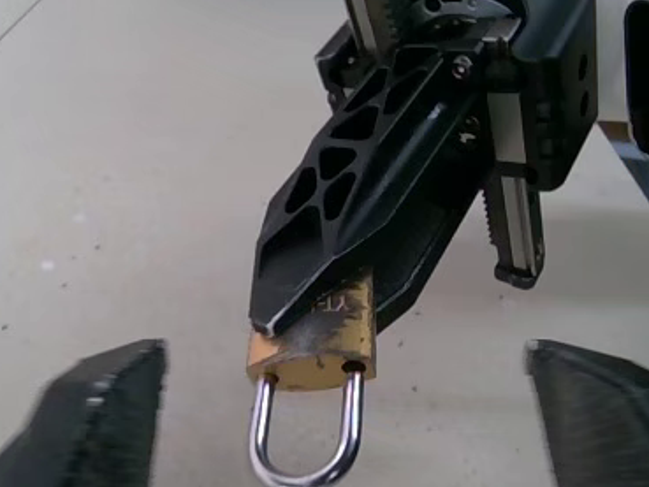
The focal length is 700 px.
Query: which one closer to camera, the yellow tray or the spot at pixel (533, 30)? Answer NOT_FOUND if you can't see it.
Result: NOT_FOUND
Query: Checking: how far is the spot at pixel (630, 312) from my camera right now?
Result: 301 mm.
